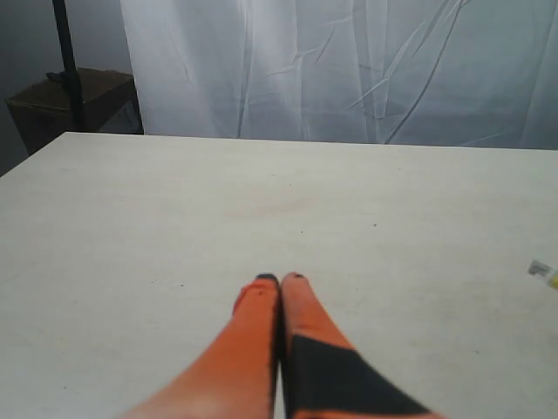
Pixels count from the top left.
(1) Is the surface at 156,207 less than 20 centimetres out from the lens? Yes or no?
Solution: no
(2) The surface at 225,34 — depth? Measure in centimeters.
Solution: 77.6
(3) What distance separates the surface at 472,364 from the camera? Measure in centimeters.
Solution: 33.5
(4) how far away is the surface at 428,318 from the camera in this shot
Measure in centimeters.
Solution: 37.6
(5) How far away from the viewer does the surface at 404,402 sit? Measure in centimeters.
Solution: 6.5
